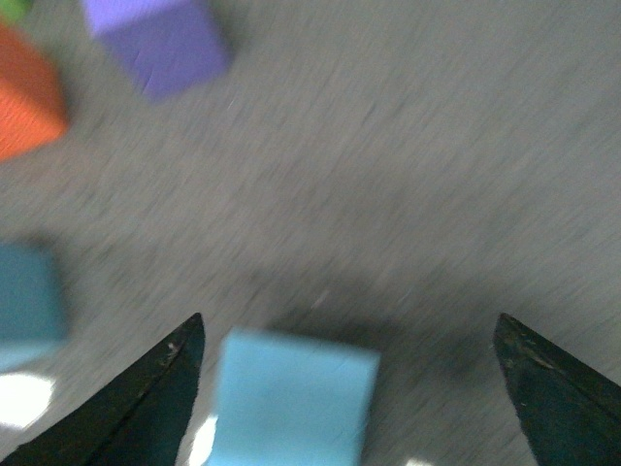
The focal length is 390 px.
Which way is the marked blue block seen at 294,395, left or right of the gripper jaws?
left
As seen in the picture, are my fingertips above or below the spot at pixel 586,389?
above
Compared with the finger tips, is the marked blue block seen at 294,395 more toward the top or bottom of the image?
bottom
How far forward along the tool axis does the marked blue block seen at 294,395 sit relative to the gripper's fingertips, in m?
0.018 m
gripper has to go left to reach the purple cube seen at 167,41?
yep
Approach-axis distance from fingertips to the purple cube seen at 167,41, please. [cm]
17.9 cm
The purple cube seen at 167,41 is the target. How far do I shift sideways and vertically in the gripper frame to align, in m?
left: 0.094 m / up: 0.057 m
